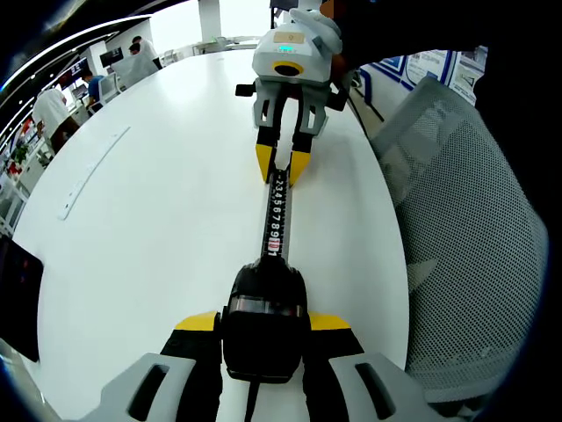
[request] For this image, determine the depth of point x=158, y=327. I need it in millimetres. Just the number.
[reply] 144
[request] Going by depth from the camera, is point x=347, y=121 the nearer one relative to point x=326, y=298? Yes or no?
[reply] no
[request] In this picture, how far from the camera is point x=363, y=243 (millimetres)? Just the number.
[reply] 199
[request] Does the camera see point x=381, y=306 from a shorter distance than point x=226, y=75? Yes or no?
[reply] yes
